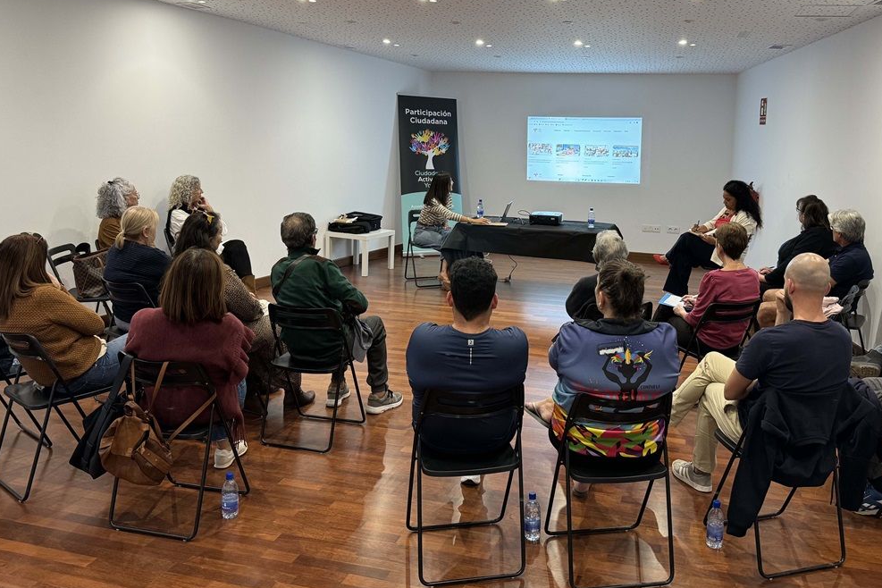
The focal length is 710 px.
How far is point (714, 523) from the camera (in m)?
3.098
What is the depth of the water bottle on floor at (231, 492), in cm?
322.5
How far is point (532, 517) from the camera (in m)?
3.135
